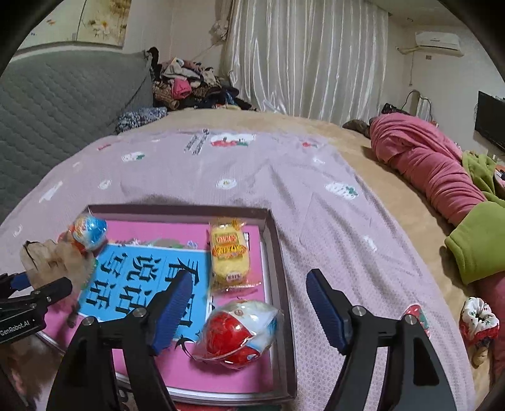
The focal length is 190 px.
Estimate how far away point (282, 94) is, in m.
1.899
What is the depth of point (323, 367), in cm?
12.9
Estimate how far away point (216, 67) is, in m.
1.763
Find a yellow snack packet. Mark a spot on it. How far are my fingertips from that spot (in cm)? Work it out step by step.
Where the fingertips would meet: pixel (252, 274), depth ≈ 12.9 cm
Yellow snack packet: pixel (228, 247), depth ≈ 20.5 cm
Forward = object depth - fingertip depth = 20.5 - 12.9 = 7.6 cm
Right of the fingertips ≈ -2.4 cm
Down from the fingertips ≈ -0.8 cm
Total distance = sqrt(forward^2 + right^2 + down^2) = sqrt(7.6^2 + (-2.4)^2 + (-0.8)^2) = 8.0 cm
